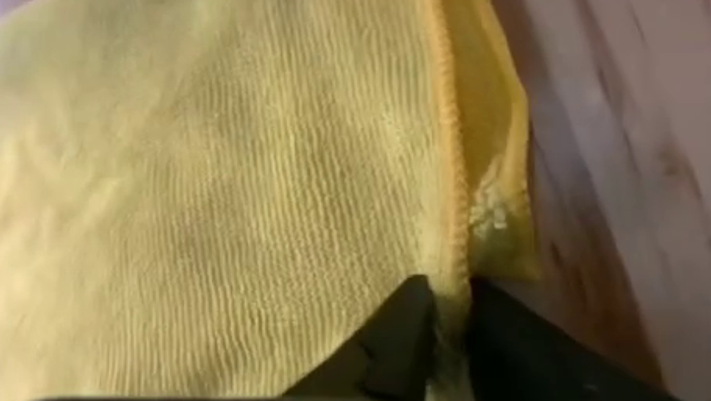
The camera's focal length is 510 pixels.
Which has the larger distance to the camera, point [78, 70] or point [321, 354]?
point [78, 70]
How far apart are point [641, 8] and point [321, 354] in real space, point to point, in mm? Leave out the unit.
103
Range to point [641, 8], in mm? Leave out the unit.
100
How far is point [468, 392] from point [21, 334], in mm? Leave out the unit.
133
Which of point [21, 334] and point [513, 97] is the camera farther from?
point [21, 334]
